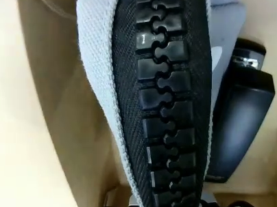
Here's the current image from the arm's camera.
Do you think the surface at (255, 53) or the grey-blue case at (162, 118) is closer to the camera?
The grey-blue case at (162, 118)
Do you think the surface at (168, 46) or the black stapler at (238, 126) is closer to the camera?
The surface at (168, 46)
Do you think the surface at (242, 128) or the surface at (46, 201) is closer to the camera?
The surface at (242, 128)
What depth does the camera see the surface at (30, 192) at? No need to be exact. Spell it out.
One hundred seventy-two millimetres
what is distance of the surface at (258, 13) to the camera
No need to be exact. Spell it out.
One hundred fifty-three millimetres
